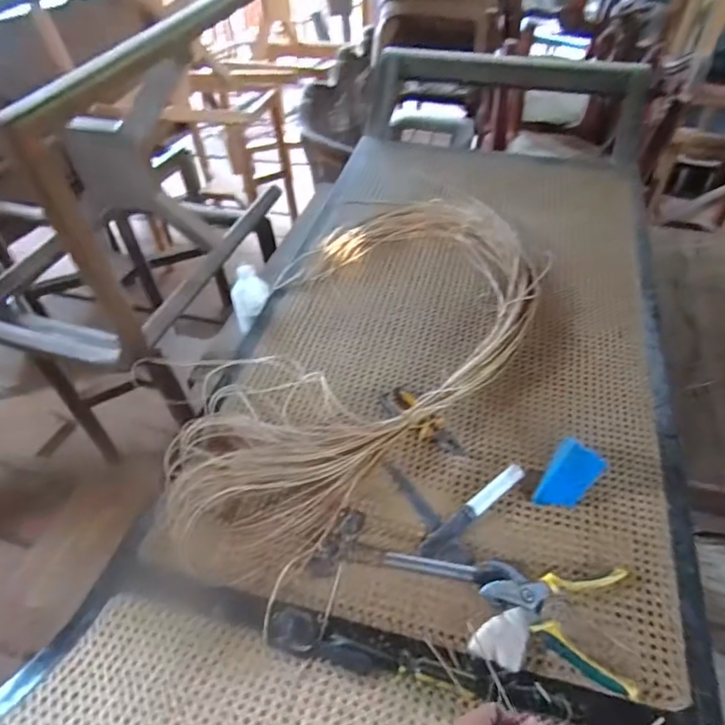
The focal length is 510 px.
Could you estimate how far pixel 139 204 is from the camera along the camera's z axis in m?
1.15

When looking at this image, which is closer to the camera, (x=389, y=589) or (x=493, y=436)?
(x=389, y=589)

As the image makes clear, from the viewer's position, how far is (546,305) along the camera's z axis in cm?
92.5

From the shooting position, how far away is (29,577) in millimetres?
1455

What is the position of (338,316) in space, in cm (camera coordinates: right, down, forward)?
(-4.5, -8.8, 97.1)

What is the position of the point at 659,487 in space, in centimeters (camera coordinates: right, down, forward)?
(41.3, 17.3, 69.5)

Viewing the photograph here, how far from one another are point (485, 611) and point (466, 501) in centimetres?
14.3

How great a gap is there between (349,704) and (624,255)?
91.2cm

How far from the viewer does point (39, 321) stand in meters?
1.17

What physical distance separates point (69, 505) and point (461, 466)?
4.529ft

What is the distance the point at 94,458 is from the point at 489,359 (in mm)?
1356

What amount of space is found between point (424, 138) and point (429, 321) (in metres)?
1.77

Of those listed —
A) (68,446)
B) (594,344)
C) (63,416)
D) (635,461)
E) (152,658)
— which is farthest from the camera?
(63,416)

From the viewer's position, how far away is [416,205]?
1.16 m

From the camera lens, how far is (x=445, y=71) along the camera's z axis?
164.8cm

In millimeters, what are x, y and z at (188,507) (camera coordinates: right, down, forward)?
(-234, 195, 689)

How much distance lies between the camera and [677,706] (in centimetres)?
53.2

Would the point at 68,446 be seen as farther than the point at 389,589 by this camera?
Yes

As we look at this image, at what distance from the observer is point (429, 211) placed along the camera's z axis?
44.96 inches

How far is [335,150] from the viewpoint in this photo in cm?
171.5

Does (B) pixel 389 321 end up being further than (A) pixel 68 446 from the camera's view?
No

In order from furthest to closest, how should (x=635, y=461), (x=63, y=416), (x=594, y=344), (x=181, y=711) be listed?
1. (x=63, y=416)
2. (x=594, y=344)
3. (x=635, y=461)
4. (x=181, y=711)

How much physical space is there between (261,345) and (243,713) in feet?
1.80
